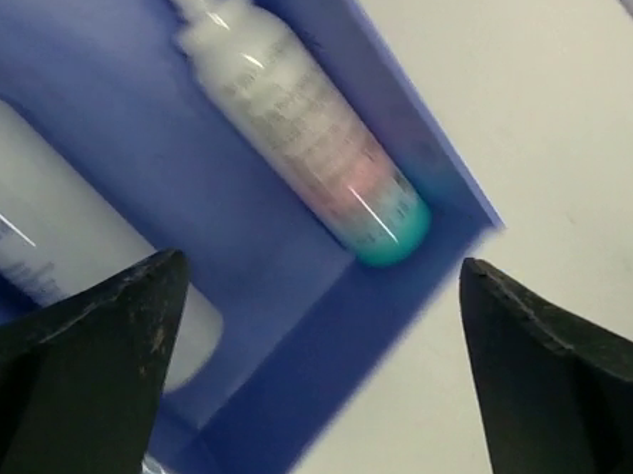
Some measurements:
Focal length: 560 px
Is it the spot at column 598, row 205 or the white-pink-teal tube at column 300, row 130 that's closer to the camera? The white-pink-teal tube at column 300, row 130.
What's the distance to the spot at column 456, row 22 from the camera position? 31.8 centimeters.
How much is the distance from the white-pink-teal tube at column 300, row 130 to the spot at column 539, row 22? 20.6 centimeters.
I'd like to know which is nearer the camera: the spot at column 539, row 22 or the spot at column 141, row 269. The spot at column 141, row 269.
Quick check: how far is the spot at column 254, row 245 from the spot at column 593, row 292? 28.4 centimeters.
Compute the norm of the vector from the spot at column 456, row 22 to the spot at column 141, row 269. 26.0 centimeters.
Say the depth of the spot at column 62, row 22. 22.4 centimeters.
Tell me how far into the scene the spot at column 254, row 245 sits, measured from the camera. 28.1 centimeters.
